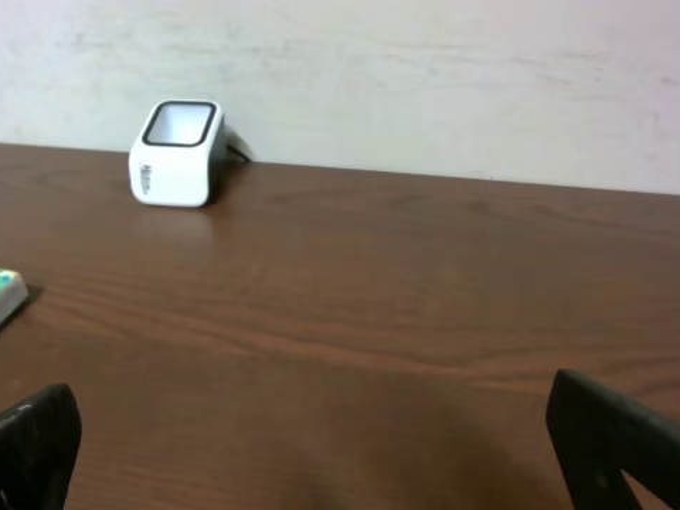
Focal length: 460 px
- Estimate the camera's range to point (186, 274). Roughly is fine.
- Roughly 395 mm.
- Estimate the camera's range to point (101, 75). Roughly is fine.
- Roughly 567 mm.
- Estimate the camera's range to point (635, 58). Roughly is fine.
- Roughly 502 mm.
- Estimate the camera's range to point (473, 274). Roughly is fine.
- Roughly 418 mm.
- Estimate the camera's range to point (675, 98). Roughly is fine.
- Roughly 520 mm.
